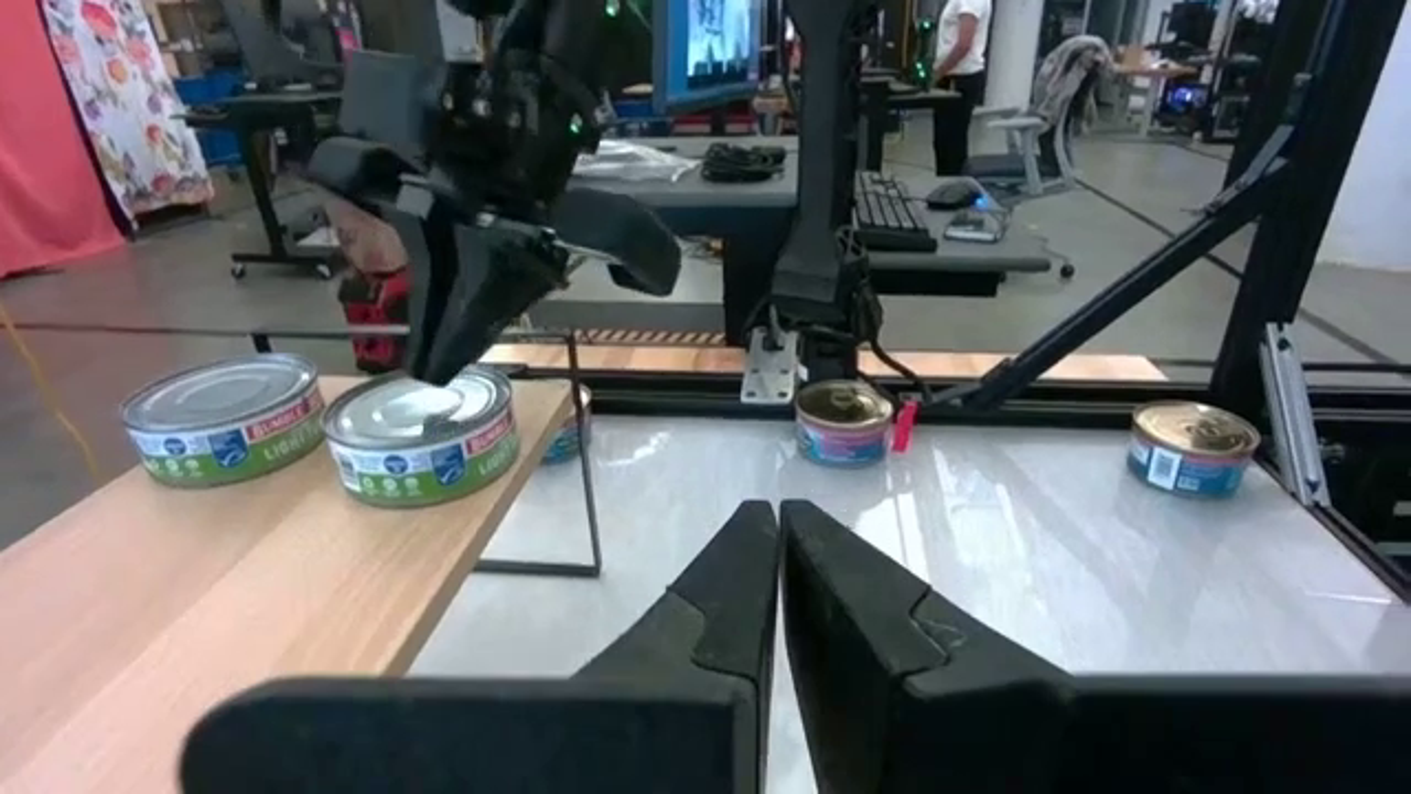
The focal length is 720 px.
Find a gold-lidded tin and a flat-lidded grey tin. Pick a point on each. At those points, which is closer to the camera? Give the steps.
Gold-lidded tin: pixel (1193, 444), depth ≈ 55.2 cm
Flat-lidded grey tin: pixel (424, 440), depth ≈ 31.2 cm
Depths: 31.2 < 55.2
Closer to the camera: flat-lidded grey tin
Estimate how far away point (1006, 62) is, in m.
3.85
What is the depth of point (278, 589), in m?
0.27
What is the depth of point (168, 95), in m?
5.27
